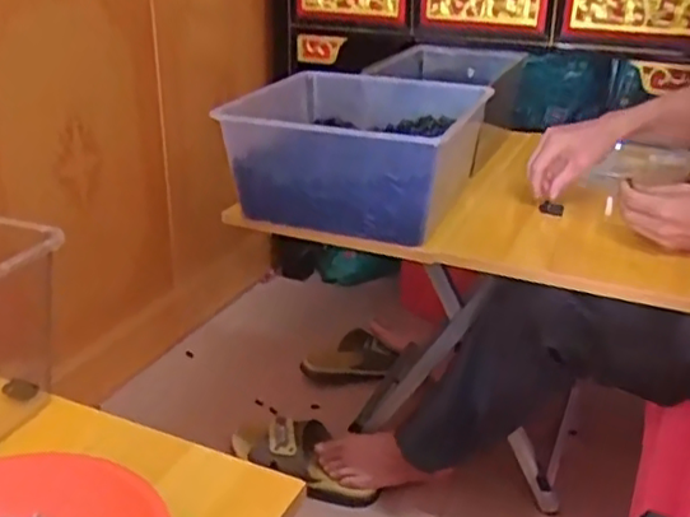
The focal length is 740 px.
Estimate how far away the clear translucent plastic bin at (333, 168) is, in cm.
100.2
